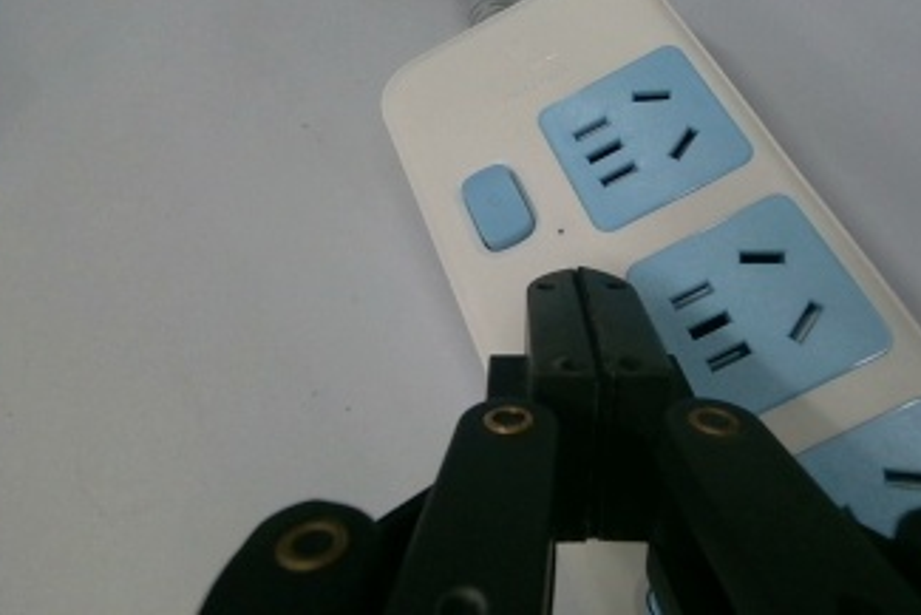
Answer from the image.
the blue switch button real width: 1 cm
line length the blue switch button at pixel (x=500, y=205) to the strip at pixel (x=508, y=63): 4 cm
